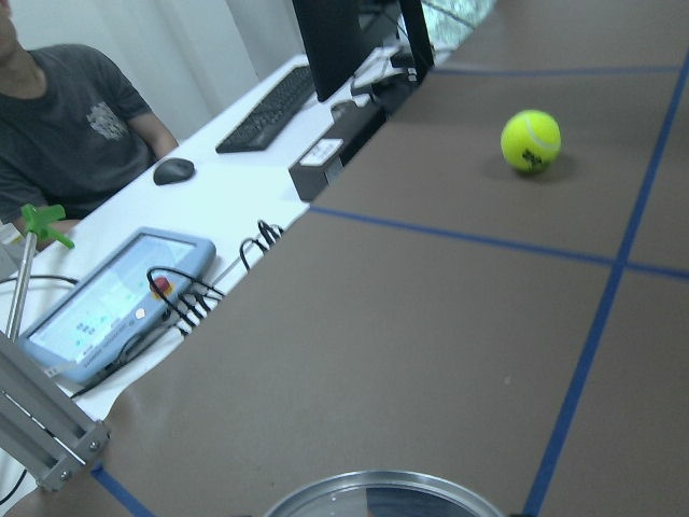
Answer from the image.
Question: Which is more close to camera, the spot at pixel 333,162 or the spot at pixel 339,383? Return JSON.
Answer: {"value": "spot at pixel 339,383"}

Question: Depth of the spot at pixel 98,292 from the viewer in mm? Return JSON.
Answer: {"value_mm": 843}

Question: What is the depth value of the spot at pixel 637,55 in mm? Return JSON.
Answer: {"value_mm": 770}

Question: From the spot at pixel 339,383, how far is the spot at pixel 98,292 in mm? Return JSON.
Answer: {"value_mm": 562}

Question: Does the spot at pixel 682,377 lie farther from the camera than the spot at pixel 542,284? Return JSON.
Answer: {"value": false}

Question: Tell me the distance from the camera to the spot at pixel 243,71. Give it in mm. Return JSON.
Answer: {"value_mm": 2250}

